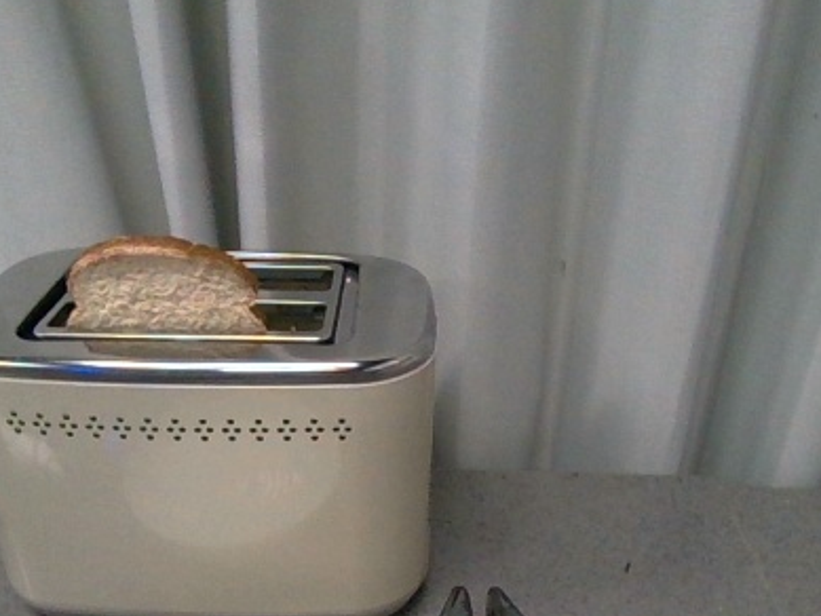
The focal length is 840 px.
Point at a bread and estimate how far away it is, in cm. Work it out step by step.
Position in the image: (134, 283)
Endpoints: (68, 281), (256, 288)
Size in pixels = √((256 − 68)² + (288 − 281)²) = 188 px
Real size ≈ 9.0 cm
Distance from the camera = focal length × real size ÷ size in pixels = 840 × 9.0 ÷ 188 = 40.2 cm
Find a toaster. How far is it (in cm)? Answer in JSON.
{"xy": [184, 484], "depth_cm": 42.3}
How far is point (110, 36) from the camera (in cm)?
52.3
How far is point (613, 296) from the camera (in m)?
0.603
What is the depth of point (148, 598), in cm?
46.6
